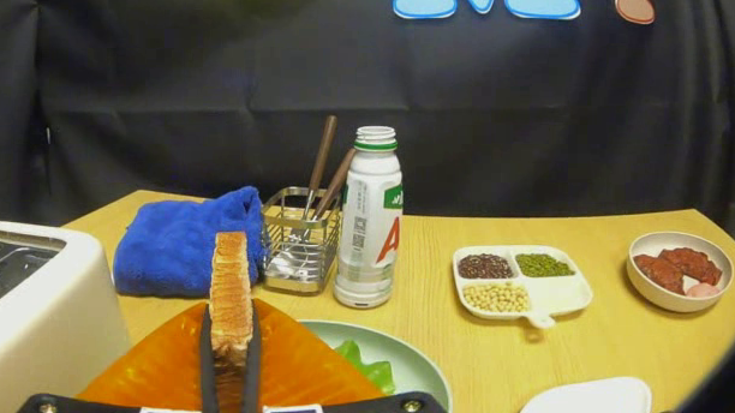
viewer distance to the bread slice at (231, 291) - 13.8 cm
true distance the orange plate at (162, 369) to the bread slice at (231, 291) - 5.1 cm
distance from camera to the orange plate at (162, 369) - 9.0 cm
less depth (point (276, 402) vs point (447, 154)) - point (276, 402)
